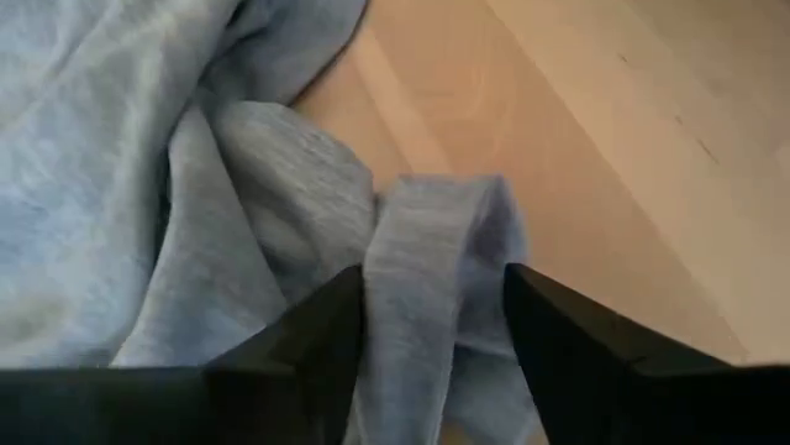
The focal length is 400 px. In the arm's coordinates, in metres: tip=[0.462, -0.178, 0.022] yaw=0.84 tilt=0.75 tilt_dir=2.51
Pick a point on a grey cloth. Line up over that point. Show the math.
Grey cloth: at (188, 205)
Going straight down, the gripper lands at: (431, 289)
Offset right in the image ≈ -0.071 m
Offset up in the image ≈ 0.025 m
Image right, in the arm's axes = (cos(yaw), sin(yaw)) = (cos(0.84), sin(0.84)) = (0.667, 0.745)
Image up, in the arm's axes = (-sin(yaw), cos(yaw)) = (-0.745, 0.667)
Move = offset right × image right + offset up × image up = -0.071 × (0.667, 0.745) + 0.025 × (-0.745, 0.667) = (-0.066, -0.036) m
Goal = tip + move = (0.462, -0.178) + (-0.066, -0.036) = (0.396, -0.214) m
Length of the move = √((-0.066)² + (-0.036)²) = 0.075 m
Lined up already (within 0.02 m)? 0.075 ≥ 0.02, so no
